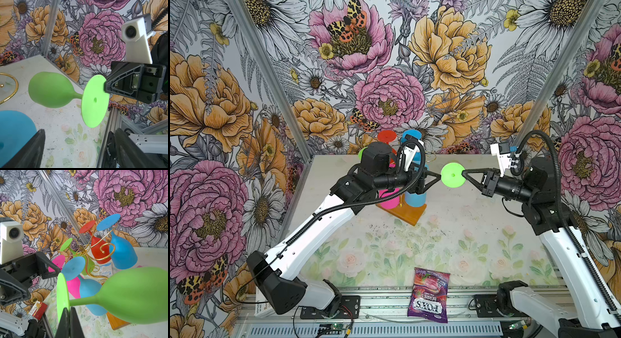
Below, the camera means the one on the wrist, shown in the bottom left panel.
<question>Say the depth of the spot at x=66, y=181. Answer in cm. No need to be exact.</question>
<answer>~66 centimeters</answer>
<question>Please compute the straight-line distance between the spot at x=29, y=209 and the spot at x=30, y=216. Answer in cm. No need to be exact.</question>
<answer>~5 centimeters</answer>
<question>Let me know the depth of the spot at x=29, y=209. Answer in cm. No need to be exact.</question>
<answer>~67 centimeters</answer>
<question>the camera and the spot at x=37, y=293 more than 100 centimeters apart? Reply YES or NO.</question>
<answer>NO</answer>
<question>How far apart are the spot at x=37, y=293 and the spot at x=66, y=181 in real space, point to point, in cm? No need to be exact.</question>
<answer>~85 centimeters</answer>
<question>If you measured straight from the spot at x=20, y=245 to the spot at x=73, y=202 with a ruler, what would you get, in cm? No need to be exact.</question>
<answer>~69 centimeters</answer>
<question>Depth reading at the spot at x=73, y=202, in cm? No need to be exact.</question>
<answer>~77 centimeters</answer>
